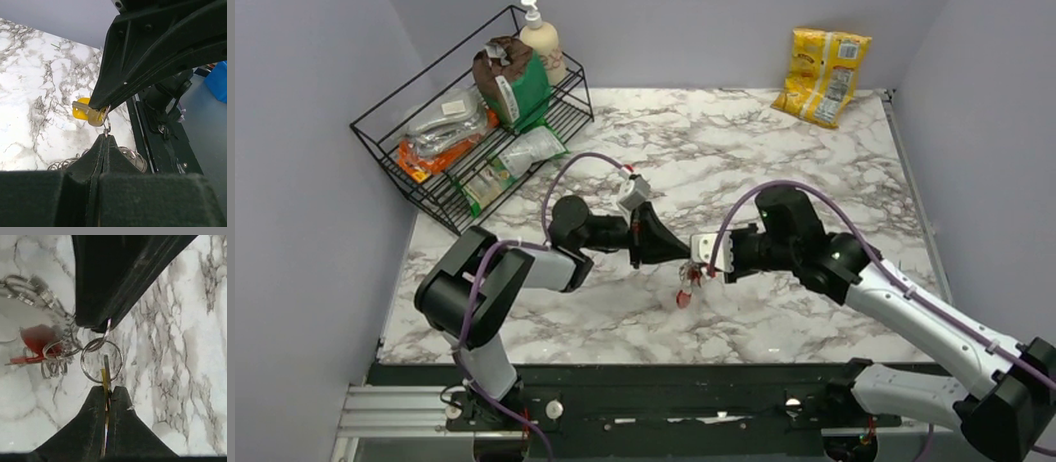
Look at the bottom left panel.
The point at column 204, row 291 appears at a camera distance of 41 centimeters.
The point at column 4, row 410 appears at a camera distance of 30 centimeters.
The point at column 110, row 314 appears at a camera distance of 14 centimeters.
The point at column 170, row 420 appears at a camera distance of 39 centimeters.
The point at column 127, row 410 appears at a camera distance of 11 centimeters.
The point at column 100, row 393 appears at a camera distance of 14 centimeters.
